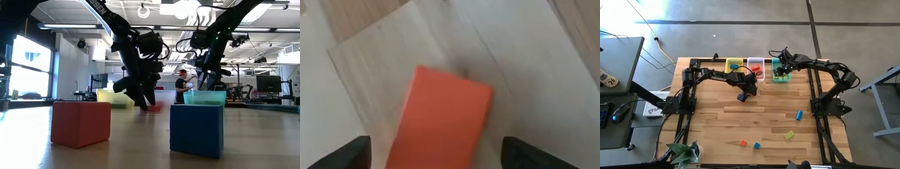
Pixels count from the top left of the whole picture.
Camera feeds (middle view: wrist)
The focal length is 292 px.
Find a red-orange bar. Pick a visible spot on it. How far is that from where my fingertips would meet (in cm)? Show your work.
Where the fingertips would meet: at (442, 151), depth ≈ 11.0 cm
Red-orange bar: at (434, 156), depth ≈ 10.3 cm
Ahead = object depth − fingertip depth = 10.3 − 11.0 = -0.7 cm
Right of the fingertips ≈ -0.3 cm
Down from the fingertips ≈ 0.1 cm
Straight-line distance = √(ahead² + right² + down²) = √((-0.7)² + (-0.3)² + 0.1²) = 0.8 cm
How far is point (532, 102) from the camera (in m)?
0.108
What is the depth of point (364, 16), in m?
0.124
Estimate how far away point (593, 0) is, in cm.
10.3
